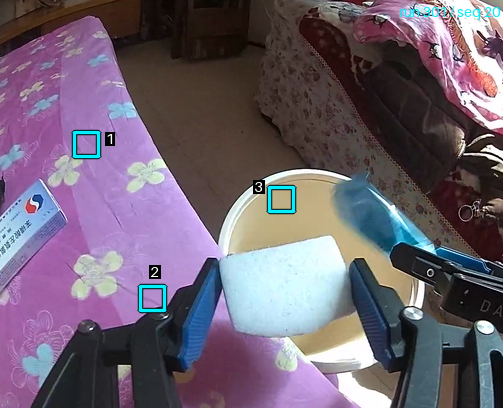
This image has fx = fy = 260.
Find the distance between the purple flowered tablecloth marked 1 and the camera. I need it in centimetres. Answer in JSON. {"value_cm": 21.0}
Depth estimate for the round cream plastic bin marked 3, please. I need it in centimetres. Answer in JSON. {"value_cm": 35.8}
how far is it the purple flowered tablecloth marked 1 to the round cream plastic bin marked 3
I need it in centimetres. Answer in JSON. {"value_cm": 25.5}
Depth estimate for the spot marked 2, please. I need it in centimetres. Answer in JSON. {"value_cm": 14.9}
